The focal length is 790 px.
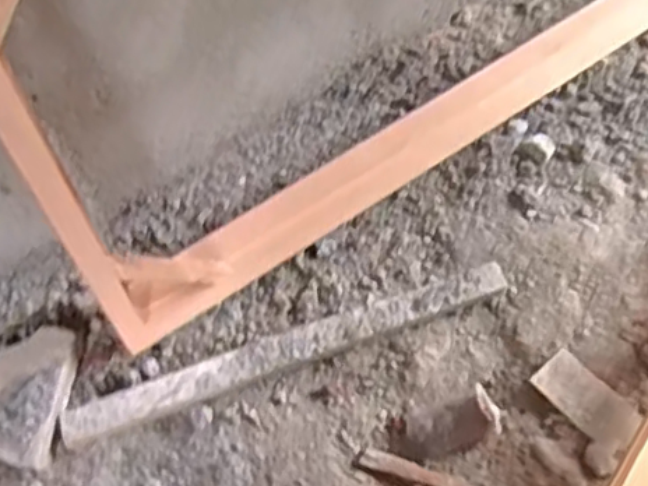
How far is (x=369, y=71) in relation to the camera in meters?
1.624

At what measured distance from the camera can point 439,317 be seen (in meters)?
1.466

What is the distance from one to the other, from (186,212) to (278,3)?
429 millimetres

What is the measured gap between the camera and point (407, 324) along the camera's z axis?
1.433m

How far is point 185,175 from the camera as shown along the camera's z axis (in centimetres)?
149.1

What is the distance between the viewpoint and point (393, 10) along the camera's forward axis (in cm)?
155.9

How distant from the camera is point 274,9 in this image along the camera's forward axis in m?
1.351

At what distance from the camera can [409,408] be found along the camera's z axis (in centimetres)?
138.2

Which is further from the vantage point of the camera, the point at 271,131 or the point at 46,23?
the point at 271,131

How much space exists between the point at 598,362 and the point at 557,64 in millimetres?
629

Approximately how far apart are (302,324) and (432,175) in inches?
15.64

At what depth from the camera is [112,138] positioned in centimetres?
132.3

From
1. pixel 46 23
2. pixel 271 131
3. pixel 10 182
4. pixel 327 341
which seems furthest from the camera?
pixel 271 131

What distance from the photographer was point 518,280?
1.502 m

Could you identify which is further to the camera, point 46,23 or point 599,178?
point 599,178

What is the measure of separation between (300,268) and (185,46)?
0.455 meters

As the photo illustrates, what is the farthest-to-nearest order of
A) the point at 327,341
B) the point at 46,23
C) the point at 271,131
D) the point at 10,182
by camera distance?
the point at 271,131
the point at 327,341
the point at 10,182
the point at 46,23

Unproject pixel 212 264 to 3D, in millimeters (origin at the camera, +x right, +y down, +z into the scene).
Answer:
(-194, 38, 1373)

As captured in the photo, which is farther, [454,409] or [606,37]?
[606,37]

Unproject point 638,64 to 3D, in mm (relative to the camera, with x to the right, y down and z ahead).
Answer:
(671, -381, 1705)

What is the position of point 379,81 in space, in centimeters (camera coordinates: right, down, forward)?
(11.3, -33.3, 163.3)

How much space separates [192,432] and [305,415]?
0.639ft

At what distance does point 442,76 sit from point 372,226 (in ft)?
1.257
